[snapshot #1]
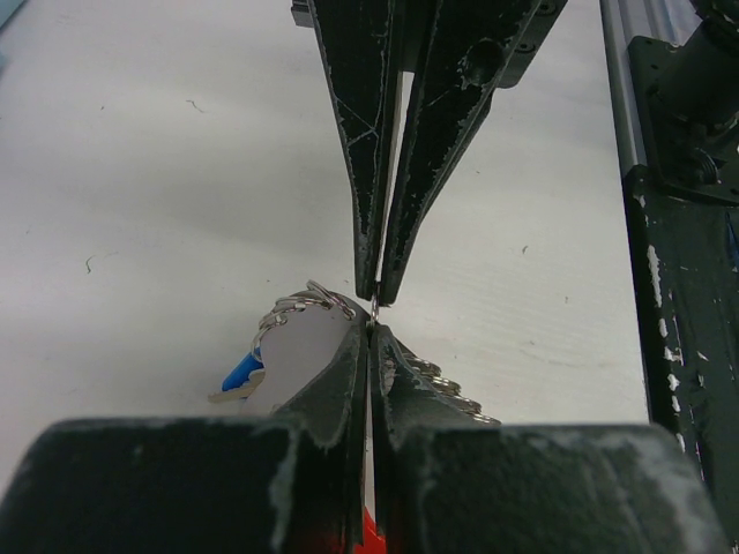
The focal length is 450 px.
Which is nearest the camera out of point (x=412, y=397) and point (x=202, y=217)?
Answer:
point (x=412, y=397)
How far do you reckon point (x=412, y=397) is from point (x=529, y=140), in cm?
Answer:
29.8 centimetres
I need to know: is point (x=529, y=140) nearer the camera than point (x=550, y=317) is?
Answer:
no
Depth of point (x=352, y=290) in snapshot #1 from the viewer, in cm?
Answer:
24.8 centimetres
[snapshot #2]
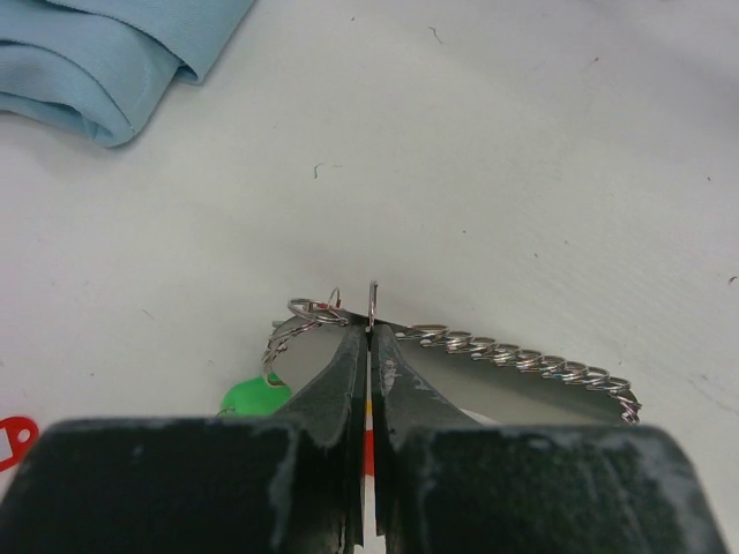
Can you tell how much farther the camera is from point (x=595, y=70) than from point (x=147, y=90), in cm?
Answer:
4.5 centimetres
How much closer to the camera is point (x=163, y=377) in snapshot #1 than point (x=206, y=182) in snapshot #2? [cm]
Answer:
5.0 centimetres
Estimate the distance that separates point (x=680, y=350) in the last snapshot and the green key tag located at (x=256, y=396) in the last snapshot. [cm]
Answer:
22.2 centimetres
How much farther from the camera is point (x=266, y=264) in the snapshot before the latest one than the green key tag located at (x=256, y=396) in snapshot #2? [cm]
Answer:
3.4 centimetres
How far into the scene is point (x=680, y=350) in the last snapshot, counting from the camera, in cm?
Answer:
23.9 centimetres
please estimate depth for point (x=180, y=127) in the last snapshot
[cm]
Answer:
27.2 centimetres
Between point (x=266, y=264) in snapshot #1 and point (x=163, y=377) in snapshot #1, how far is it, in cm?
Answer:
7.7 centimetres
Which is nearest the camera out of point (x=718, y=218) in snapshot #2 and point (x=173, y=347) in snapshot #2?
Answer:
point (x=173, y=347) in snapshot #2
